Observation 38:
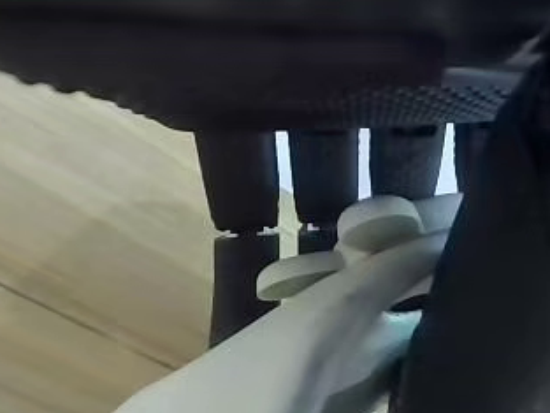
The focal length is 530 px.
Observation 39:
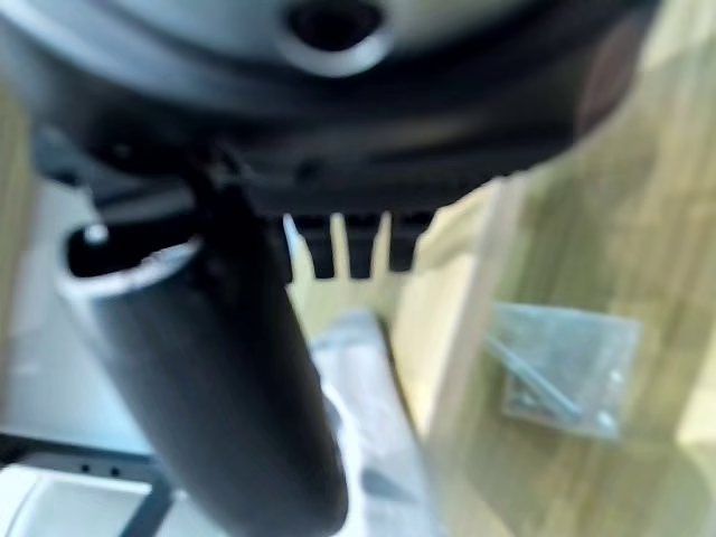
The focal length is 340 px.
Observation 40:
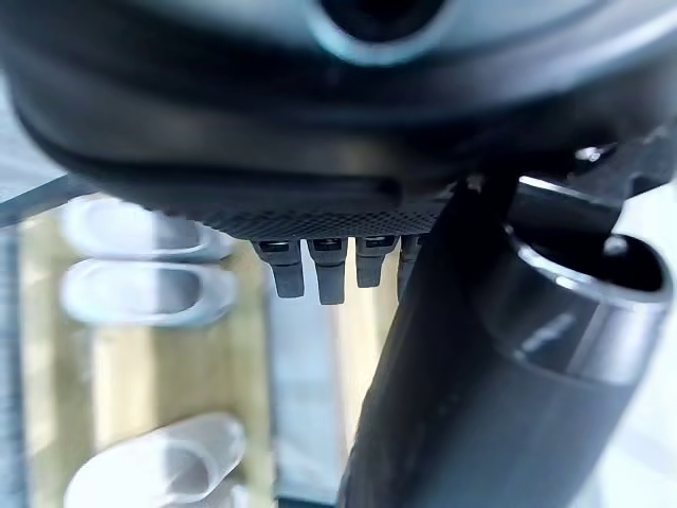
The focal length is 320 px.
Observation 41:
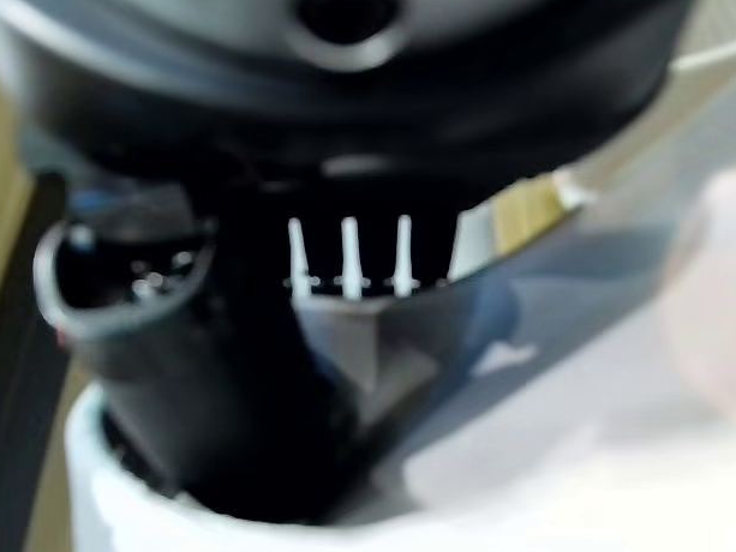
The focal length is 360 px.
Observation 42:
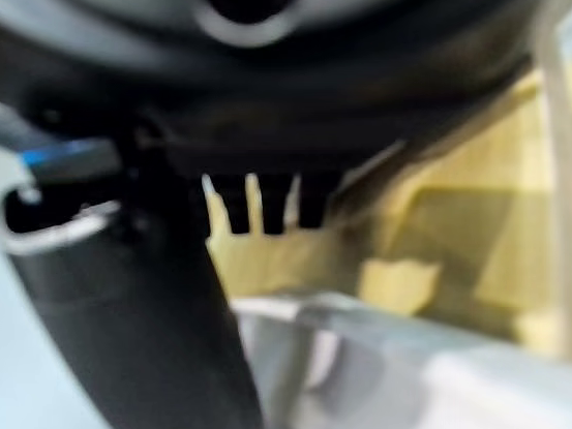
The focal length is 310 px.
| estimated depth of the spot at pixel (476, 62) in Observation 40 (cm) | 4 |
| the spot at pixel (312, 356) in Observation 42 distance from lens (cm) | 10 |
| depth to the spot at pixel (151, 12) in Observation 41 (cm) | 4 |
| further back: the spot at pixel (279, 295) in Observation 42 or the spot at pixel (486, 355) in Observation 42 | spot at pixel (279, 295) in Observation 42 |
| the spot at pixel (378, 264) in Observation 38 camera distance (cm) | 10 |
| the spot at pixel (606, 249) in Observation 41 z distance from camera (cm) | 13 |
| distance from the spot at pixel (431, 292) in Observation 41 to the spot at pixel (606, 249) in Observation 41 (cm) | 7 |
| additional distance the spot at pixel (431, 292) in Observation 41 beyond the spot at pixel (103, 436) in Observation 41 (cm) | 4 |
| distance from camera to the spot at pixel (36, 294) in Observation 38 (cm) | 18 |
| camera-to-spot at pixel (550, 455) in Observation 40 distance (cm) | 6 |
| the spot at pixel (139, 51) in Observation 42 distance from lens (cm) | 4 |
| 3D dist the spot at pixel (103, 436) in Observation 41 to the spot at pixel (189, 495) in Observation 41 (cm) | 2 |
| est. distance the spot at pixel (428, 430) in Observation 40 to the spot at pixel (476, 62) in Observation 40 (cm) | 6 |
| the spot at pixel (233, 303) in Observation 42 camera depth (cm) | 15 |
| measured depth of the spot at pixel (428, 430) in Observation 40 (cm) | 6 |
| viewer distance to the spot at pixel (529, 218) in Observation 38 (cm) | 5 |
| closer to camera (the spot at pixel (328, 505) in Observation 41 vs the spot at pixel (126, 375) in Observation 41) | spot at pixel (126, 375) in Observation 41 |
